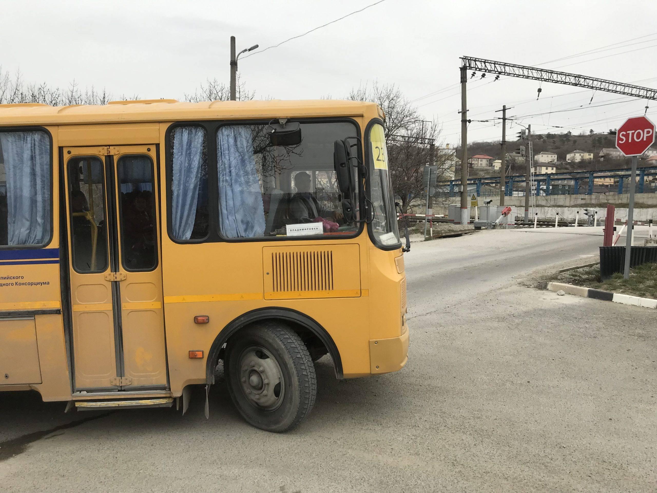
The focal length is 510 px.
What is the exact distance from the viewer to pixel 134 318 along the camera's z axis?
409 centimetres

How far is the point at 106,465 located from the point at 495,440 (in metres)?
2.88

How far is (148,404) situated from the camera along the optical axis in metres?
4.04

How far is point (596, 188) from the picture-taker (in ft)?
226

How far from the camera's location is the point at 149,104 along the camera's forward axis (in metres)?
4.27

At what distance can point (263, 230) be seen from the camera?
160 inches

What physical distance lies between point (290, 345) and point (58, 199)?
7.08 feet

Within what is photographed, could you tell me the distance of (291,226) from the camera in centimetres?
408

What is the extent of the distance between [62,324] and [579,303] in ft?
26.1

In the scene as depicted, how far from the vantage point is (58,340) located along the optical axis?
4.03m

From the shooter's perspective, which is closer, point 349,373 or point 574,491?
point 574,491

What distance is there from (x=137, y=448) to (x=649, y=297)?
26.8 feet

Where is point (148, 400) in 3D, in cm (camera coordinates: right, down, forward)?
(-144, 123, 410)

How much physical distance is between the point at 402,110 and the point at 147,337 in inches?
1344

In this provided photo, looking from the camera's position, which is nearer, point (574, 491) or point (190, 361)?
point (574, 491)

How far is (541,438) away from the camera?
3.97m

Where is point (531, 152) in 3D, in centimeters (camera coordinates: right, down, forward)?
(2159, -996, 5438)

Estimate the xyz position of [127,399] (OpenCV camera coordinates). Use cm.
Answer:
(-161, 122, 411)

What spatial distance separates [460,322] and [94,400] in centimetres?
534

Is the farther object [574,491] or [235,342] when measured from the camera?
[235,342]

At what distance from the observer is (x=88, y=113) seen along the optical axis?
13.2 ft
